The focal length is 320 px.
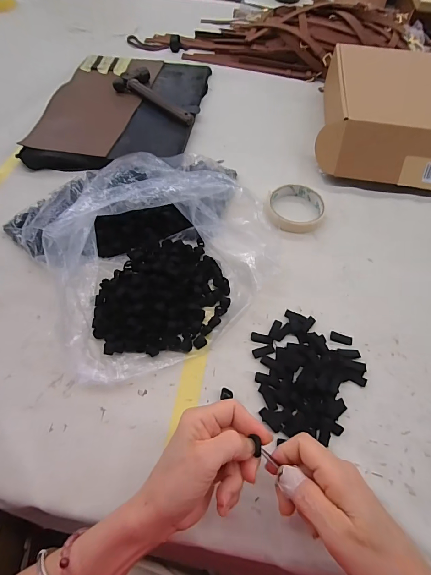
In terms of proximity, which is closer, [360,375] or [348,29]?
[360,375]

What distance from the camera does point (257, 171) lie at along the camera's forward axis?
550mm

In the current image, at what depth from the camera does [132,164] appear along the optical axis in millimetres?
344

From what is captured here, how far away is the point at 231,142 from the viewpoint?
0.584m

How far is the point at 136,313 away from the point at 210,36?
78.3 cm

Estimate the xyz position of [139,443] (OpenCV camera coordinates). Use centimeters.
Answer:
(-7.5, 15.3, 31.1)

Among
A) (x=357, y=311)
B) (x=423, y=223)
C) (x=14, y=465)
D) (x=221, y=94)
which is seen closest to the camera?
(x=14, y=465)

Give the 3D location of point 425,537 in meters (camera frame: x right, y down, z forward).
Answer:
(0.187, 0.222, 0.280)

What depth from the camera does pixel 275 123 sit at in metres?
0.624

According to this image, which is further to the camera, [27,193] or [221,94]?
[221,94]

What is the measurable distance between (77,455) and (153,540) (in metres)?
0.116

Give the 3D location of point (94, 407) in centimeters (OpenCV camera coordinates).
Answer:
(-12.5, 12.3, 32.6)

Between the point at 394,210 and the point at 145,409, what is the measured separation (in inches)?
18.16

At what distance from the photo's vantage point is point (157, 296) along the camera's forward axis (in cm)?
36.3

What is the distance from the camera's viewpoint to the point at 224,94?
0.665 m

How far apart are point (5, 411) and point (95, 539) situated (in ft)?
0.540

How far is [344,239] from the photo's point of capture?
1.500ft

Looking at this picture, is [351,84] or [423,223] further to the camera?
[351,84]

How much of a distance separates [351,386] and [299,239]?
0.210m

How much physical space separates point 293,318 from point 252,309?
0.051 m

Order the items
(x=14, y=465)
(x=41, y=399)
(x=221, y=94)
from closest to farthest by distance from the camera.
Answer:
(x=14, y=465)
(x=41, y=399)
(x=221, y=94)

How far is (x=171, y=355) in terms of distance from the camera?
14.05 inches

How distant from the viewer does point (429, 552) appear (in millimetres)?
275
